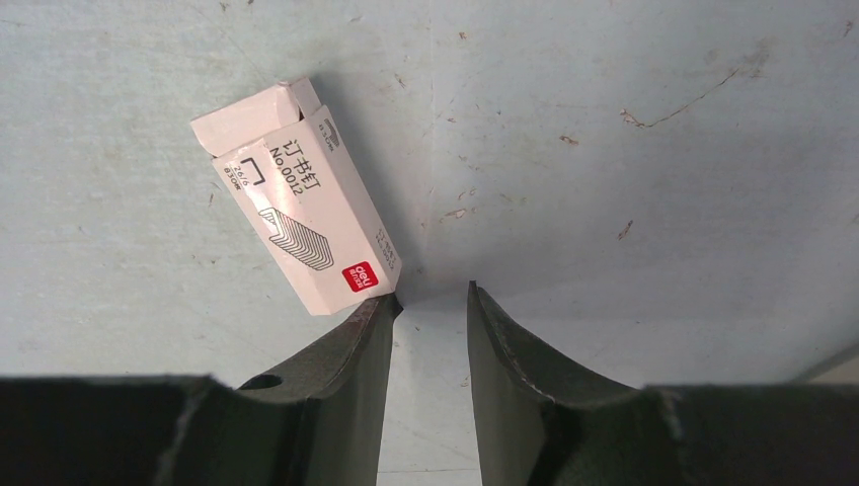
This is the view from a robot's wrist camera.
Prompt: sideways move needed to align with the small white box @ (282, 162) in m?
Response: 0.036 m left.

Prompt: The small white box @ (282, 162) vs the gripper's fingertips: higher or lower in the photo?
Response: Higher.

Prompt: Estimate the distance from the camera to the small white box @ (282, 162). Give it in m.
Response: 0.108 m.

